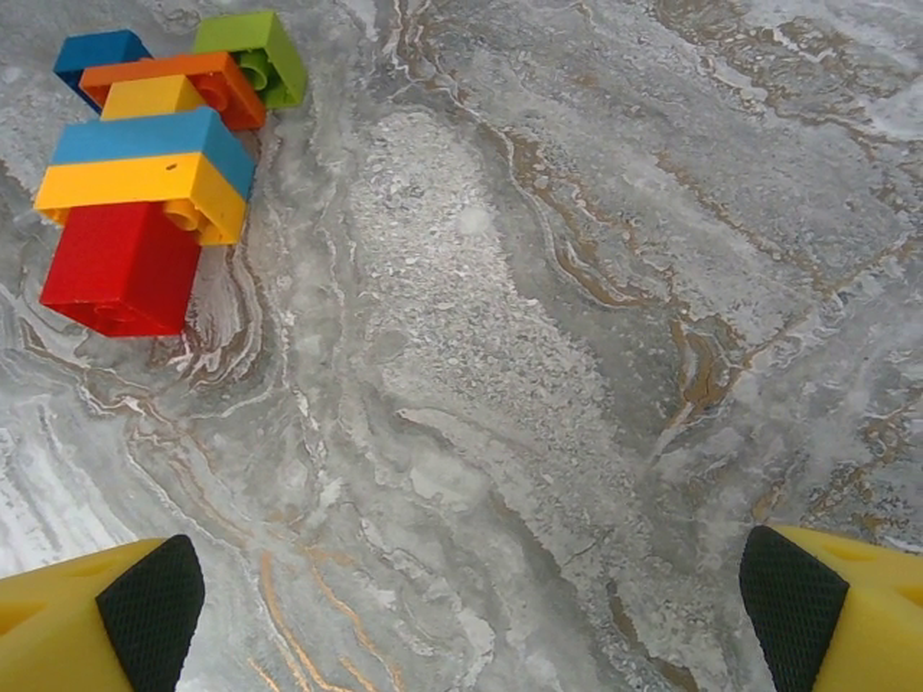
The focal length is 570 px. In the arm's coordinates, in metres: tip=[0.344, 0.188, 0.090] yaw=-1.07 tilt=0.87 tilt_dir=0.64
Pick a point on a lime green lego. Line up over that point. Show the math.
Lime green lego: at (257, 42)
Spot straight below the gripper: (513, 574)
Gap right in the image: about -0.083 m
Gap up in the image: about 0.187 m
Image right, in the arm's axes = (cos(yaw), sin(yaw)) = (cos(-1.07), sin(-1.07)) = (0.480, -0.877)
Image up, in the arm's axes = (-sin(yaw), cos(yaw)) = (0.877, 0.480)
Move = gap right * image right + gap up * image up = -0.083 * (0.480, -0.877) + 0.187 * (0.877, 0.480) = (0.124, 0.163) m
Target = tip + move = (0.344, 0.188) + (0.124, 0.163) = (0.468, 0.351) m
Distance to move = sqrt(0.124^2 + 0.163^2) = 0.205 m
Lined up before moving (within 0.02 m)? 0.205 >= 0.02, so no
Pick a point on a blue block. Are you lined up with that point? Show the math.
Blue block: at (191, 130)
Spot straight below the gripper: (513, 574)
Gap right in the image: about -0.105 m
Gap up in the image: about 0.148 m
Image right, in the arm's axes = (cos(yaw), sin(yaw)) = (cos(-1.07), sin(-1.07)) = (0.480, -0.877)
Image up, in the arm's axes = (-sin(yaw), cos(yaw)) = (0.877, 0.480)
Move = gap right * image right + gap up * image up = -0.105 * (0.480, -0.877) + 0.148 * (0.877, 0.480) = (0.079, 0.163) m
Target = tip + move = (0.344, 0.188) + (0.079, 0.163) = (0.423, 0.351) m
Distance to move = sqrt(0.079^2 + 0.163^2) = 0.181 m
Lined up (within 0.02 m)? 0.181 >= 0.02, so no
